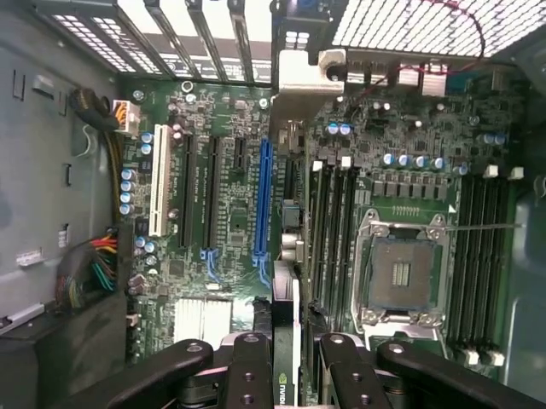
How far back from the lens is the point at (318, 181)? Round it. Around 26 centimetres.
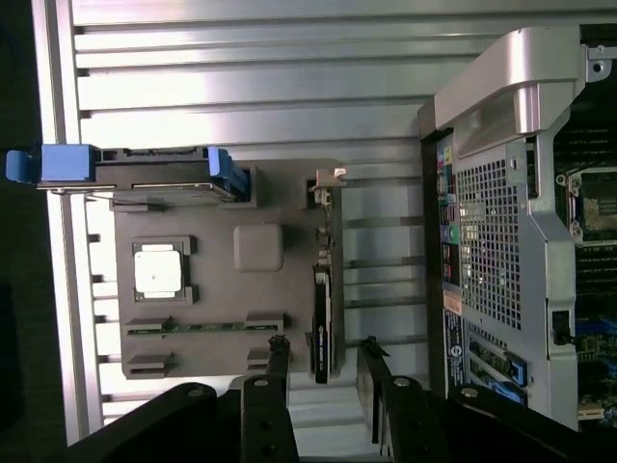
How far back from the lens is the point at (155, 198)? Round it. Around 29 centimetres.
